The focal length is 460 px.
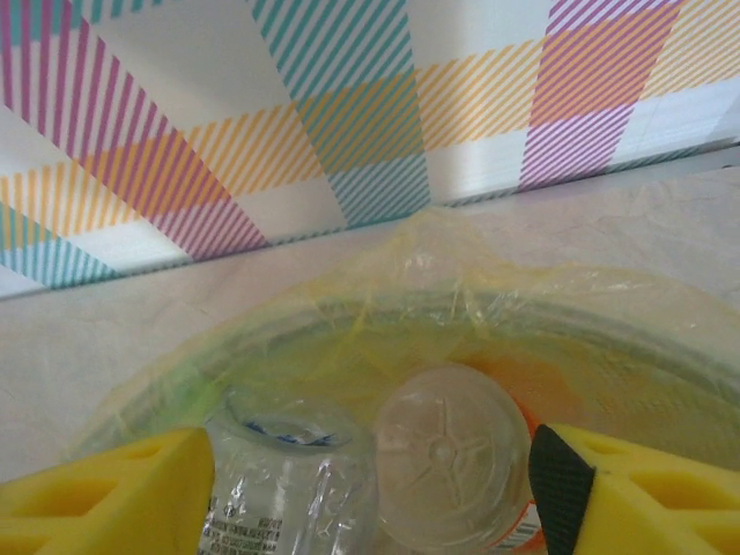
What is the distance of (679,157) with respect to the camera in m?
0.44

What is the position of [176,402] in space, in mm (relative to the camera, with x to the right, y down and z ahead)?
(-52, 34, 125)

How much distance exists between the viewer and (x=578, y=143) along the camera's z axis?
0.40 metres

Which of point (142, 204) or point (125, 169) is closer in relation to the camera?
point (125, 169)

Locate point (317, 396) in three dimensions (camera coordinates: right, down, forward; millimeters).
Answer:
(-17, 41, 159)

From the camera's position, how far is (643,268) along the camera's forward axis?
0.39m

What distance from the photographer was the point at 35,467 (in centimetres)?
43.0

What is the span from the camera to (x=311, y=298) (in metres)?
0.12

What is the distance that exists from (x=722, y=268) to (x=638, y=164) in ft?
0.41

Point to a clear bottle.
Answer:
[289,491]

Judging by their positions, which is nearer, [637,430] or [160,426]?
[160,426]

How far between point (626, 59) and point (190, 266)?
43.2 centimetres

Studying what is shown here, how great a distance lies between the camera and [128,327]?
46.9 cm

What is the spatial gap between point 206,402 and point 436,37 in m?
0.26

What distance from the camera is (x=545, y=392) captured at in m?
0.15

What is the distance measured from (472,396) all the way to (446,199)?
0.33m

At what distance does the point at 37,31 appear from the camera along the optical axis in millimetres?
250

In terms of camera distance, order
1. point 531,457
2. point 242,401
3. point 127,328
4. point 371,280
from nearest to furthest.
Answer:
1. point 531,457
2. point 371,280
3. point 242,401
4. point 127,328
